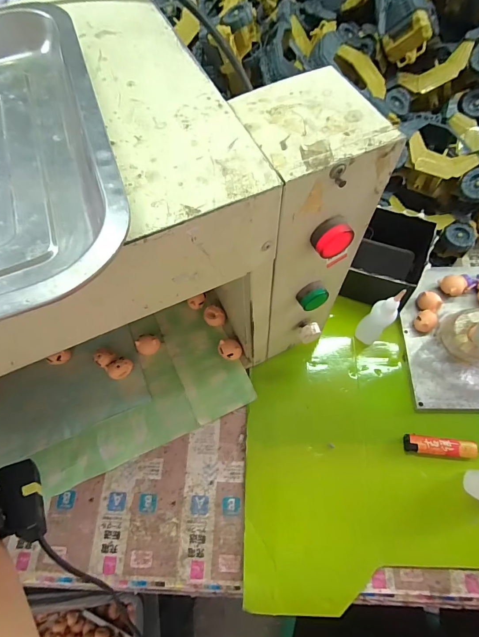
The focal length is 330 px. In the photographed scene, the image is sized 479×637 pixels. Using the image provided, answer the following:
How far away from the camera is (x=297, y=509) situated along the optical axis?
36.2cm

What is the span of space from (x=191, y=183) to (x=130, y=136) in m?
0.055

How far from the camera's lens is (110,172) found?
0.539ft

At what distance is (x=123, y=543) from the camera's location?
353 mm

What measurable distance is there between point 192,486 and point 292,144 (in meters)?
0.354

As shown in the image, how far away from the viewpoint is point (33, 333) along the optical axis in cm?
19.9

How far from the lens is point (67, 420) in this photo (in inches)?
15.81

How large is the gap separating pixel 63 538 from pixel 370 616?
410 mm

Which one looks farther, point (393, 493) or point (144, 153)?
point (393, 493)

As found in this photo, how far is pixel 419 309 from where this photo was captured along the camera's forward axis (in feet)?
1.492

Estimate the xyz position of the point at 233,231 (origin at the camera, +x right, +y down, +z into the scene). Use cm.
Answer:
(-0.3, -5.2, 20.6)

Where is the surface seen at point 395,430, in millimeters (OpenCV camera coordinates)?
(189, 137, 394)

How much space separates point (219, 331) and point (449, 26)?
56.4 centimetres

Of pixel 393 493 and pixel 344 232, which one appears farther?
pixel 393 493

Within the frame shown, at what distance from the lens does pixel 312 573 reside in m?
0.331

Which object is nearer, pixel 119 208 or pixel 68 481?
pixel 119 208

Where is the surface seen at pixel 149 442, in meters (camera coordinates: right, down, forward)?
(-0.109, 0.151, 0.395)

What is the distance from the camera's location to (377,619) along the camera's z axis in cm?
42.0

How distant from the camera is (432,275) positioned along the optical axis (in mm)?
474

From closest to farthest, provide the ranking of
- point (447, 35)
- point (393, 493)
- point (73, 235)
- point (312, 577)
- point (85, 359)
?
point (73, 235) → point (312, 577) → point (393, 493) → point (85, 359) → point (447, 35)

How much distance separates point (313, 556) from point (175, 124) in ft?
1.354

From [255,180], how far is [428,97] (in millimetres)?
470

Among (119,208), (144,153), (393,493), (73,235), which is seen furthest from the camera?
(393,493)
